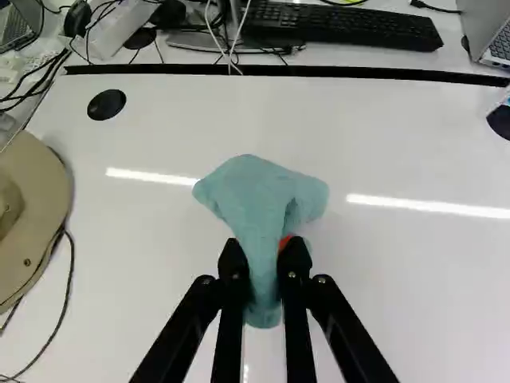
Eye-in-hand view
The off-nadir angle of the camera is 23°.
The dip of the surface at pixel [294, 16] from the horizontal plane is 5°.
